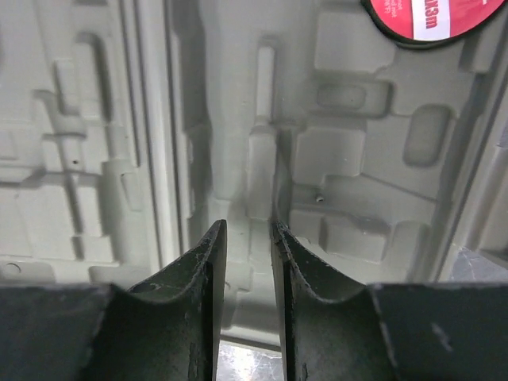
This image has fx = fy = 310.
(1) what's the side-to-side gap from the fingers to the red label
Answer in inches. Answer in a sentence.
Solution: For the fingers to line up with the red label, the hand should shift 2.2 inches right.
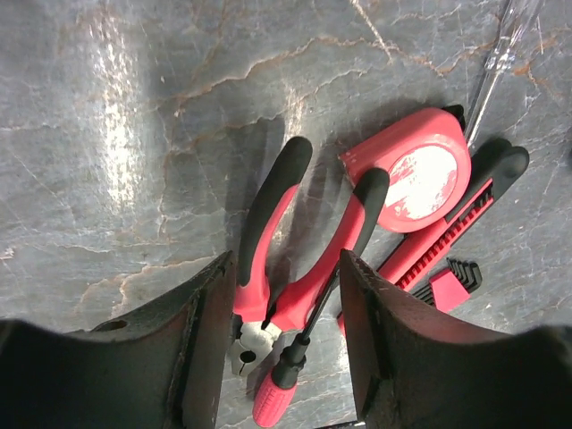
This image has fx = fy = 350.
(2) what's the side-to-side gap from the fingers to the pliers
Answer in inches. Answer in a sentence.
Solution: For the fingers to line up with the pliers, the hand should shift 0.9 inches left.
